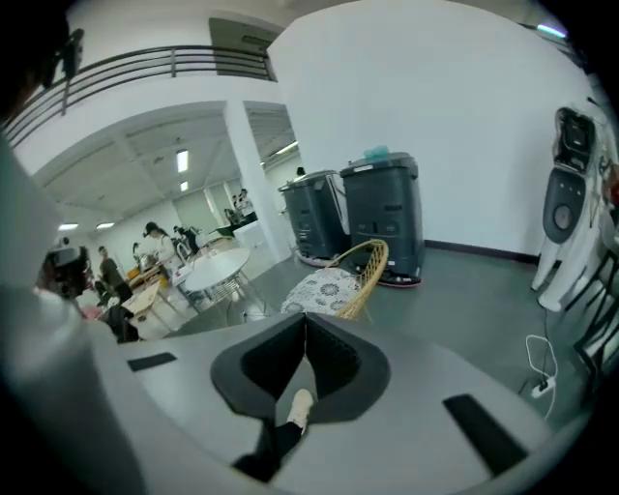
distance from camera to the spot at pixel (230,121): 143 centimeters.
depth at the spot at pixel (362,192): 103 centimeters.
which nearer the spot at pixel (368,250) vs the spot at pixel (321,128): The spot at pixel (368,250).
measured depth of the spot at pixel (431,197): 124 centimeters.
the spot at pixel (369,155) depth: 99 centimeters.
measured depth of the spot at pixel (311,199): 147 centimeters.
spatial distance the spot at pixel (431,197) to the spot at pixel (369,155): 90 centimeters.
